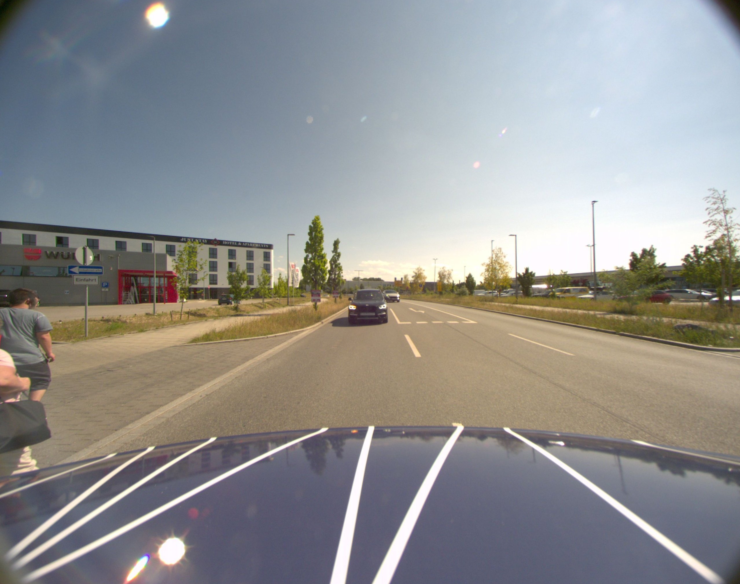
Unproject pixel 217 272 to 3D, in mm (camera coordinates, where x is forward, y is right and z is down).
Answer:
(64486, -37119, -4865)

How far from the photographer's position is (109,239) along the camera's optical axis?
2142 inches

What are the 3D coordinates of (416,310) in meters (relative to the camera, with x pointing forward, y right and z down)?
(20.71, 3.71, 1.45)

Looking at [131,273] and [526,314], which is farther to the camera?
[131,273]

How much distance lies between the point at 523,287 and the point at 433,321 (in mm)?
30767

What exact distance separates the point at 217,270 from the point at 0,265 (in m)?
36.0

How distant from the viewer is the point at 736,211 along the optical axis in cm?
1219

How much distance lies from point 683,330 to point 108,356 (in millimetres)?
16307

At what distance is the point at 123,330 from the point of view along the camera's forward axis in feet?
35.3

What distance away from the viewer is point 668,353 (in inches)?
273

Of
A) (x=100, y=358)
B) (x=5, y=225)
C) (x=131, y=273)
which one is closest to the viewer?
(x=100, y=358)

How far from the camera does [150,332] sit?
10.4m

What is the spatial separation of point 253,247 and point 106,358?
220 ft

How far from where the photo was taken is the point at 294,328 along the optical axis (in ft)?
35.5

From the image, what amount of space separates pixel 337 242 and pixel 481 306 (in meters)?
16.2

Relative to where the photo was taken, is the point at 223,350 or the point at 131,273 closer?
the point at 223,350

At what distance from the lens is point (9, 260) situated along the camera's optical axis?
28559 millimetres

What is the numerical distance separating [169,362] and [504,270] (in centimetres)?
3602

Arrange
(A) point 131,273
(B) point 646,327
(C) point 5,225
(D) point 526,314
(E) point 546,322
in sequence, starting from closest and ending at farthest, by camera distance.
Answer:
(B) point 646,327 < (E) point 546,322 < (D) point 526,314 < (A) point 131,273 < (C) point 5,225

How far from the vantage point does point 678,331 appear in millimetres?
7952

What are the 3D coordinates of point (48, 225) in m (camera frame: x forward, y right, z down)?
(50.18, -60.44, -12.55)

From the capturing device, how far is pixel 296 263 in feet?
145

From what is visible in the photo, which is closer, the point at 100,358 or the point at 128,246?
the point at 100,358
